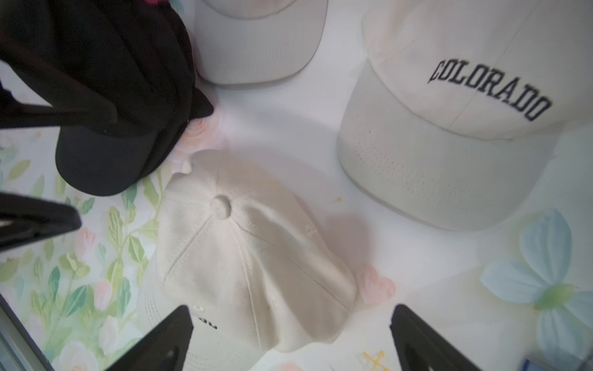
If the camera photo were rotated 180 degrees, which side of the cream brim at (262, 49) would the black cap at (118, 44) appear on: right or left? right
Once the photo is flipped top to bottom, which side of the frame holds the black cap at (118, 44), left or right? left
